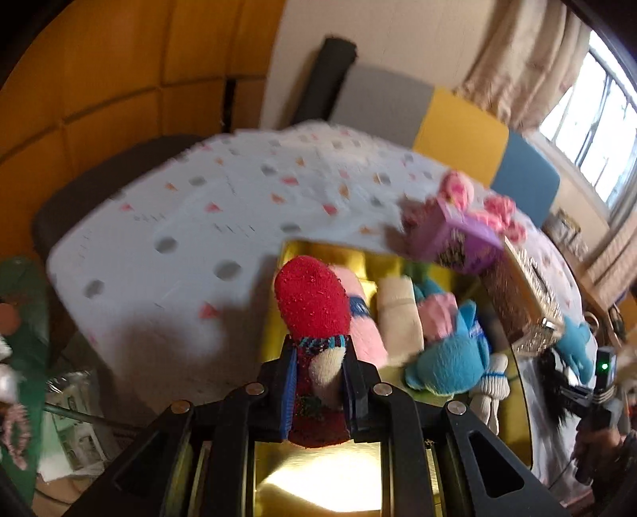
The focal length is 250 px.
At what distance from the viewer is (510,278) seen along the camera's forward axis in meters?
0.265

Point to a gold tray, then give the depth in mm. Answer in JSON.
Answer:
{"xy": [319, 477], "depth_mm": 151}

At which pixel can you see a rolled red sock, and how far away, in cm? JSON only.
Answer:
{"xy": [313, 302], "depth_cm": 10.5}

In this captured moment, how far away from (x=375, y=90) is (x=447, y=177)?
28.65 inches

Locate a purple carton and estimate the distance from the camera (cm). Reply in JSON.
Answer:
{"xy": [458, 239], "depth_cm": 28.6}

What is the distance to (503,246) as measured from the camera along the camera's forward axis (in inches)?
11.37

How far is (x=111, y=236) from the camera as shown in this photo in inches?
10.70

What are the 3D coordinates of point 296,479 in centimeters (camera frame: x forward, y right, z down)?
(14.8, -1.6, 16.3)

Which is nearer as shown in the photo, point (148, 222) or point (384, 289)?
point (384, 289)

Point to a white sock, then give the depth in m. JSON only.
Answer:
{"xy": [492, 388], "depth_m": 0.187}

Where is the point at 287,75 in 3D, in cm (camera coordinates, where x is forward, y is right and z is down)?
(100.6, -15.8, -111.8)

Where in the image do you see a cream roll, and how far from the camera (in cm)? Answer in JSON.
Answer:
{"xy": [398, 314], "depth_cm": 24.5}

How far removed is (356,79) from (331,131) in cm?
33.6

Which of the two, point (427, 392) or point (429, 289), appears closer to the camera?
point (427, 392)

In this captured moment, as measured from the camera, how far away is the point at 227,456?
0.045 metres

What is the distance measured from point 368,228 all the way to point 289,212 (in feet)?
0.433

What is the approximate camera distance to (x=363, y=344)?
0.201 m

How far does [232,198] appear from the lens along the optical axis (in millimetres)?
382

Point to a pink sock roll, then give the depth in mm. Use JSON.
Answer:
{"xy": [366, 330], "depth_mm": 210}

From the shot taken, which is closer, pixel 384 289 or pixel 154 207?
pixel 384 289

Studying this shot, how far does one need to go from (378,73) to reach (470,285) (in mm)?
977

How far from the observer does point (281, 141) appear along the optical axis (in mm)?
602

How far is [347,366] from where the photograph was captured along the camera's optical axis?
3.51 inches
